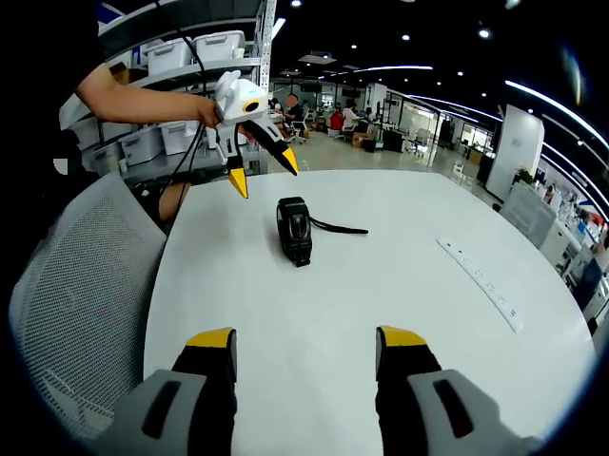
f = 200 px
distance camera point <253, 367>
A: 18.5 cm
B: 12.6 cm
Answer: A: 18.5 cm
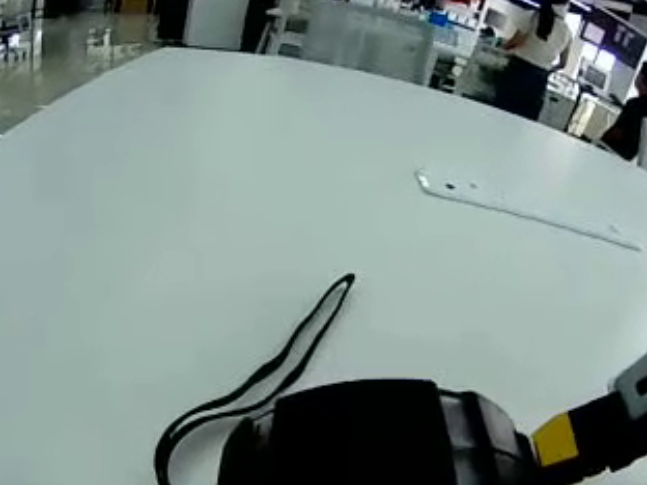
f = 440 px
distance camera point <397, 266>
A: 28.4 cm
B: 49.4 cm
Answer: A: 28.4 cm
